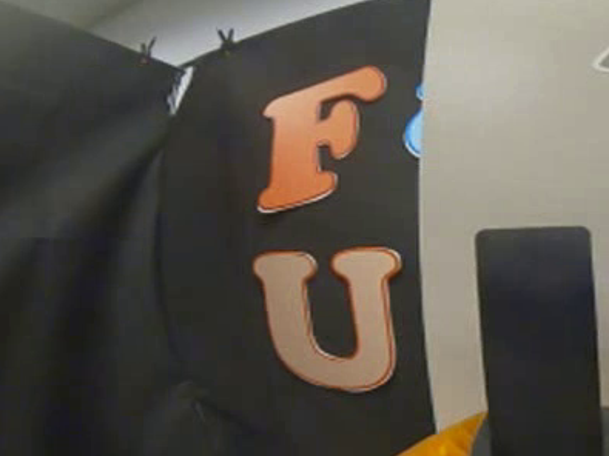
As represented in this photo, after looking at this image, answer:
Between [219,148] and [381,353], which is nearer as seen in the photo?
[381,353]

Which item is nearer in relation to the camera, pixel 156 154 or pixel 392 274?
pixel 392 274

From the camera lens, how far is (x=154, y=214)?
126.4 cm

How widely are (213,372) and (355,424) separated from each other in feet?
1.21

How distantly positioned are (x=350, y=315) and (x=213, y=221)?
0.45m

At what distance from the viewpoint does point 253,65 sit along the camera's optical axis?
1271 mm

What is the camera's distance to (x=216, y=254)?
1.14 meters

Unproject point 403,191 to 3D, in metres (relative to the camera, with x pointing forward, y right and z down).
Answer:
(0.882, 0.173, -0.073)

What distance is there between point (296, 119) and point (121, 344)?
71.4cm

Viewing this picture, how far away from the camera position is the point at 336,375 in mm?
903

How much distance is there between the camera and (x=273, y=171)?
43.01 inches

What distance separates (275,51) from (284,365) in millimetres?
847

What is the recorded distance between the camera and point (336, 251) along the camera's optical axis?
0.94 metres

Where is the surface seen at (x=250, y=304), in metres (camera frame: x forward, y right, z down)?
(1.060, -0.121, 0.176)

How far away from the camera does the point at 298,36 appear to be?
3.975 feet

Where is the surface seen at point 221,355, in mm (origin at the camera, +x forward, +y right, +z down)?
(1082, -202, 303)

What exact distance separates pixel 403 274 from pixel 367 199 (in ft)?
0.58

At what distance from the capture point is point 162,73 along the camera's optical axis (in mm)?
1447

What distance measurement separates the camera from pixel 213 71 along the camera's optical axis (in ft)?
4.52

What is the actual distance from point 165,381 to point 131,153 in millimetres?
638
